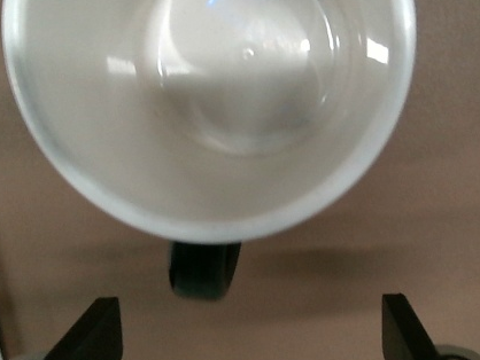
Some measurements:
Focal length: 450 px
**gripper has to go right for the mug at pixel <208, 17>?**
no

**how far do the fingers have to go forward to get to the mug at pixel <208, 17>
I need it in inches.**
1.3

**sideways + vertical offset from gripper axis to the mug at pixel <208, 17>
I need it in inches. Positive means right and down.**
[-0.8, -4.2]

